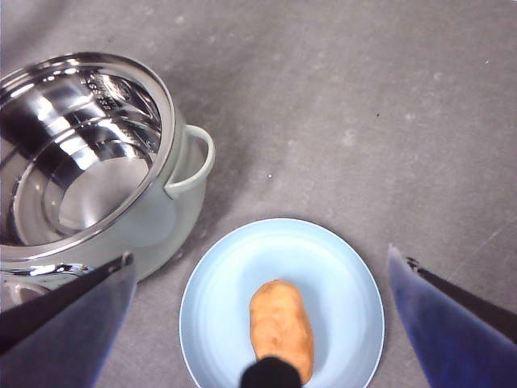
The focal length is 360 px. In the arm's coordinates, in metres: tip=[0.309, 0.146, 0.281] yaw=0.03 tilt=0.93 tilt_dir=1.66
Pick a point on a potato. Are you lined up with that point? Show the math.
Potato: pixel (280, 327)
Where the gripper would land, going straight down: (279, 355)
Gap right in the picture ≈ 0.002 m
Gap up in the picture ≈ 0.022 m
Picture right, in the arm's axes = (cos(yaw), sin(yaw)) = (cos(0.03), sin(0.03)) = (1.000, 0.030)
Picture up, in the arm's axes = (-sin(yaw), cos(yaw)) = (-0.030, 1.000)
Move = gap right × picture right + gap up × picture up = 0.002 × (1.000, 0.030) + 0.022 × (-0.030, 1.000) = (0.001, 0.022) m
New position = tip + move = (0.309, 0.146) + (0.001, 0.022) = (0.310, 0.168) m
Distance to move = √(0.001² + 0.022²) = 0.022 m
Lined up (within 0.02 m)? 0.022 ≥ 0.02, so no
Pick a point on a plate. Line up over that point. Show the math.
Plate: pixel (339, 276)
Where the gripper would land, going straight down: (279, 355)
Gap right in the picture ≈ 0.065 m
Gap up in the picture ≈ 0.083 m
Picture right, in the arm's axes = (cos(yaw), sin(yaw)) = (cos(0.03), sin(0.03)) = (1.000, 0.030)
Picture up, in the arm's axes = (-sin(yaw), cos(yaw)) = (-0.030, 1.000)
Move = gap right × picture right + gap up × picture up = 0.065 × (1.000, 0.030) + 0.083 × (-0.030, 1.000) = (0.063, 0.085) m
New position = tip + move = (0.309, 0.146) + (0.063, 0.085) = (0.372, 0.231) m
Distance to move = √(0.063² + 0.085²) = 0.106 m
Lined up to begin with (within 0.02 m)? 0.106 ≥ 0.02, so no
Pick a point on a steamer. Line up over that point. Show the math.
Steamer: pixel (81, 154)
Where the gripper would land, going straight down: (279, 355)
Gap right in the picture ≈ -0.245 m
Gap up in the picture ≈ 0.233 m
Picture right, in the arm's axes = (cos(yaw), sin(yaw)) = (cos(0.03), sin(0.03)) = (1.000, 0.030)
Picture up, in the arm's axes = (-sin(yaw), cos(yaw)) = (-0.030, 1.000)
Move = gap right × picture right + gap up × picture up = -0.245 × (1.000, 0.030) + 0.233 × (-0.030, 1.000) = (-0.252, 0.226) m
New position = tip + move = (0.309, 0.146) + (-0.252, 0.226) = (0.057, 0.372) m
Distance to move = √((-0.252)² + 0.226²) = 0.338 m
Lined up to begin with (within 0.02 m)? 0.338 ≥ 0.02, so no
